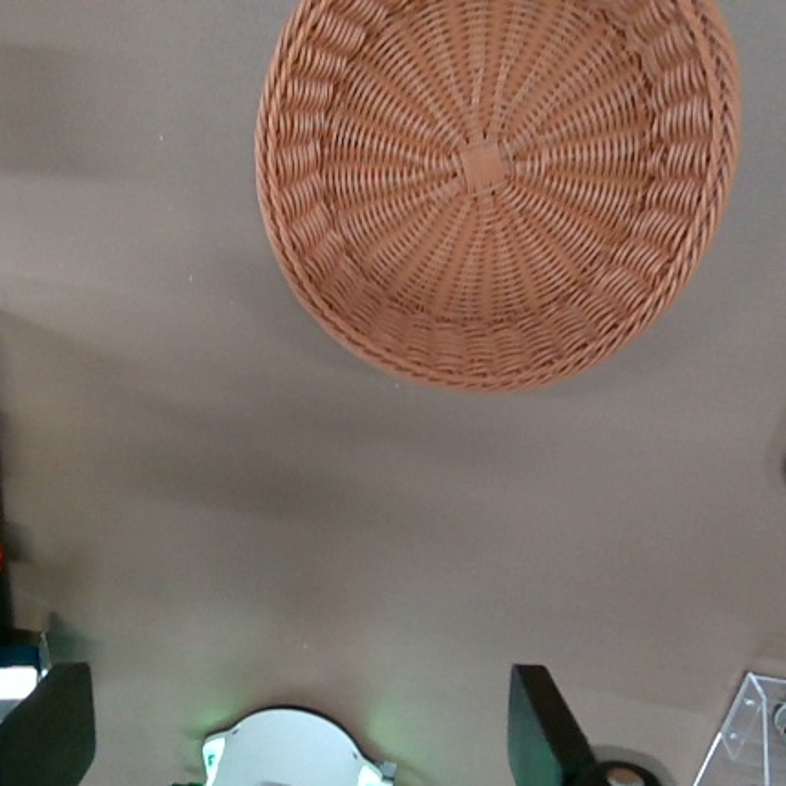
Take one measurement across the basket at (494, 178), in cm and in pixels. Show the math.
Actual span ≈ 29.2 cm
Edges: (260, 195), (726, 195)
Span in pixels = 726 − 260 = 466 px
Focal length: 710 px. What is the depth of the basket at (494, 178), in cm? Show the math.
Depth = focal length × actual span / span in pixels = 710 × 29.2 / 466 = 44.5 cm
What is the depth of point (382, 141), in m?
0.481
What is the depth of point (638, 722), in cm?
68.0
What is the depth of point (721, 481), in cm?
56.6
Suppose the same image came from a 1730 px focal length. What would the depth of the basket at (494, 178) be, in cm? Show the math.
Depth = focal length × actual span / span in pixels = 1730 × 29.2 / 466 = 108.4 cm
